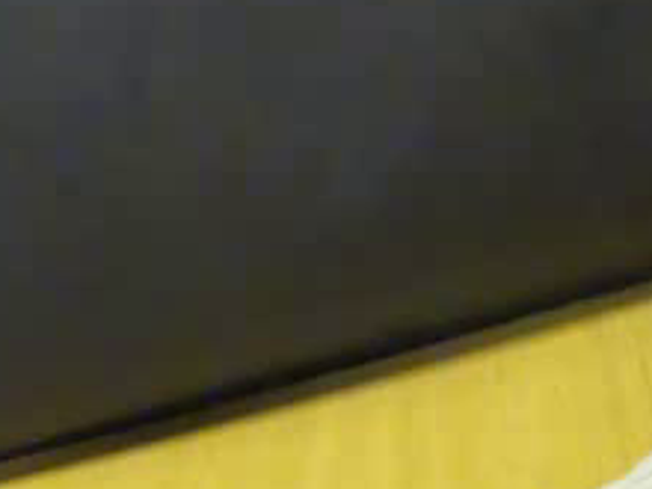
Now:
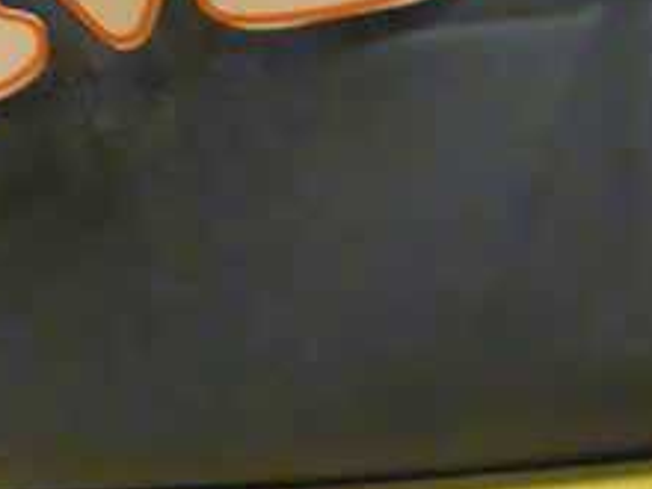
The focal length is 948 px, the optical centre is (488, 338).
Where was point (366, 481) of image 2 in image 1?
[120, 429]
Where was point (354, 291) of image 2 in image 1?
out of view
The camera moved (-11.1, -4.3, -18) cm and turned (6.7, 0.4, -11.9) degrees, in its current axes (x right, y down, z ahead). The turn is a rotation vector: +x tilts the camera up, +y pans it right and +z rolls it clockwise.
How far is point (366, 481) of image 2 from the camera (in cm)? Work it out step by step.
Match in image 1: (120, 429)
Lens distortion: too large to triangulate
Depth ≈ 59.9 cm
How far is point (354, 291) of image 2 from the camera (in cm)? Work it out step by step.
Match in image 1: out of view, so can't triangulate
Depth ≈ 52.7 cm
